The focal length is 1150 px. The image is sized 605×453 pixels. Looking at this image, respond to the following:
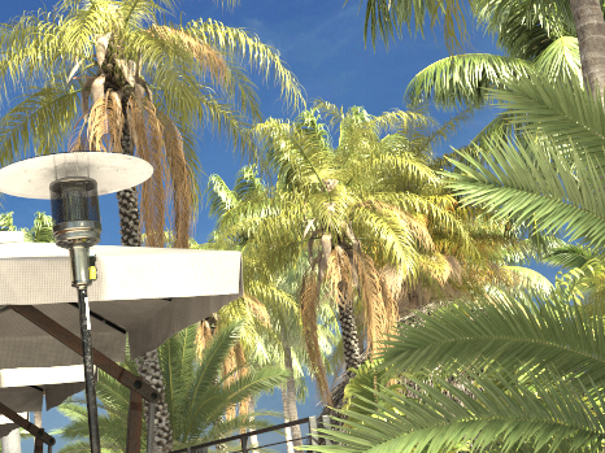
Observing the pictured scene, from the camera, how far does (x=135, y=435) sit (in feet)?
20.9

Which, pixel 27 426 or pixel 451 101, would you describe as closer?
pixel 27 426

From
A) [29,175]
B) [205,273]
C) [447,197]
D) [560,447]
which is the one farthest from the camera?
[447,197]

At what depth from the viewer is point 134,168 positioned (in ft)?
16.3

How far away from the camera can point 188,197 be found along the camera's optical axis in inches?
796

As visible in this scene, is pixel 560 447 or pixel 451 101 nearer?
pixel 560 447

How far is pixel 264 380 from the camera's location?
21.4 meters

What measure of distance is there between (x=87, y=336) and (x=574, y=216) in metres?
2.01

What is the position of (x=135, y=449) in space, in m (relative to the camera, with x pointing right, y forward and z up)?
(-0.93, 6.36, -1.25)

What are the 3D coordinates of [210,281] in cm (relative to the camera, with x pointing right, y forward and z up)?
(-44, 553, -26)

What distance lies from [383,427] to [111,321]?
3322 millimetres

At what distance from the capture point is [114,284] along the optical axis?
5.34 meters

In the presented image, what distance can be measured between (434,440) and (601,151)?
1769 millimetres

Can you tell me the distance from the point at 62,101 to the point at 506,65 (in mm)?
12657

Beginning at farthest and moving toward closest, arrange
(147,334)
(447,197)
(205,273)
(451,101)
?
(451,101)
(447,197)
(147,334)
(205,273)

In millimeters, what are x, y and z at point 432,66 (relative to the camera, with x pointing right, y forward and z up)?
(3312, 29760, 4068)

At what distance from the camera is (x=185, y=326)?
6511 millimetres

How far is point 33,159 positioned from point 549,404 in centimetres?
235

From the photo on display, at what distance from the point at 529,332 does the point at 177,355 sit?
15862 mm

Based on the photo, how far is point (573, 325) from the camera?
5701 millimetres

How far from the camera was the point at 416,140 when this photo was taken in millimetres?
33596

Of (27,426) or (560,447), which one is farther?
(27,426)

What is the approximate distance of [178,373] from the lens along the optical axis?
69.6 feet
